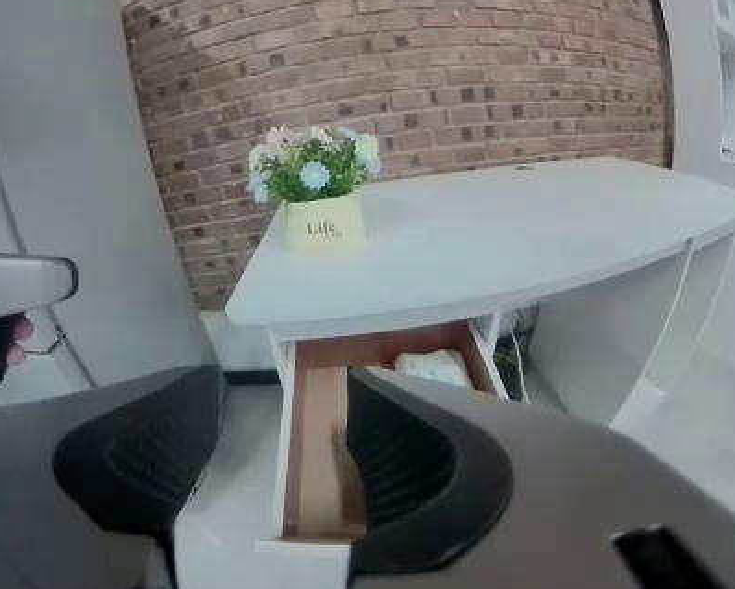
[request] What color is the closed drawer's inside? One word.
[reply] Brown, though the drawer is actually open.
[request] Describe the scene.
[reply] A white table with a curved edge stands in front of a brick wall, with a pot of flowers on top. Below it, an open drawer holds a pale, soft-looking packet. Dark gripper fingers fill part of the foreground.
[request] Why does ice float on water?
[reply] Ice floats because it is less dense than liquid water.
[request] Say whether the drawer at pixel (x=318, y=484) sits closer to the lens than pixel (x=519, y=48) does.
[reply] yes
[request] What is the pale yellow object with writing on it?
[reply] A flower pot
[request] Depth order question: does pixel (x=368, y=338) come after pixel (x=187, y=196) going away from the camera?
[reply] no
